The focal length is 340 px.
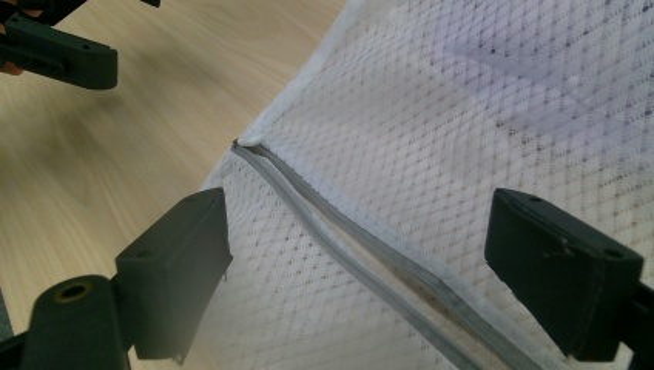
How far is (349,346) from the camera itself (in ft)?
0.47

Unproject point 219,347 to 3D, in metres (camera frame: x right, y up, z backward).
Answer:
(-0.052, -0.079, -0.162)

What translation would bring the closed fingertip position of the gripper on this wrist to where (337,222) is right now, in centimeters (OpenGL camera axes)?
(-0.4, -1.3, -5.8)

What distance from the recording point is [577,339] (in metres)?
0.07

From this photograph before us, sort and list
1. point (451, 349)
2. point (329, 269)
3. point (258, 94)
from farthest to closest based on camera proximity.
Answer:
point (258, 94), point (329, 269), point (451, 349)

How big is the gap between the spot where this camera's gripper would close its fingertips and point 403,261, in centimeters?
5.5

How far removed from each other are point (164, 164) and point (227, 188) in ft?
0.20

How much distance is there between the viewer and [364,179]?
0.17 meters

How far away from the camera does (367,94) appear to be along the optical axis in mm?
188

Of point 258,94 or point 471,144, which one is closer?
point 471,144

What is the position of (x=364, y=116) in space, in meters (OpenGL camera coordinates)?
(0.021, 0.038, -0.188)

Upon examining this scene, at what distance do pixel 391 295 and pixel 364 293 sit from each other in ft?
0.04

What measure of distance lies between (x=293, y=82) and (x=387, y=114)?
0.07m

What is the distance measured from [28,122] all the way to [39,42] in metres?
0.18

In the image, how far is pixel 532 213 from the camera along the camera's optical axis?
0.261 ft

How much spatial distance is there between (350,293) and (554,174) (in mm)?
103

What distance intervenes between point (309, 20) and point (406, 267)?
19.1 centimetres

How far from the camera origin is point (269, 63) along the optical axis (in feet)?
0.78

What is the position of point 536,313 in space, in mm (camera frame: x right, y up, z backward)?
(50, -31, -79)

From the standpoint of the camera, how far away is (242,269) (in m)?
0.17

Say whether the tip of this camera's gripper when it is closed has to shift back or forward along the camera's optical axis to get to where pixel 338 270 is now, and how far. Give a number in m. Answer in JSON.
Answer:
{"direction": "forward", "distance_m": 0.046}

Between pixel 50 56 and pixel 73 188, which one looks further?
pixel 73 188

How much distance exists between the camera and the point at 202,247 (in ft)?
0.27

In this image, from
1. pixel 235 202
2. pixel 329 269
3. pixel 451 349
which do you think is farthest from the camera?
pixel 235 202

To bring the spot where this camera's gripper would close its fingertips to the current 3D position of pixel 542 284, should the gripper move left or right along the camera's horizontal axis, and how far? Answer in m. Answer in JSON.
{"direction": "right", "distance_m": 0.040}

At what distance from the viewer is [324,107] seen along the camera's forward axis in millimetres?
198

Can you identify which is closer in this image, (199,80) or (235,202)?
(235,202)
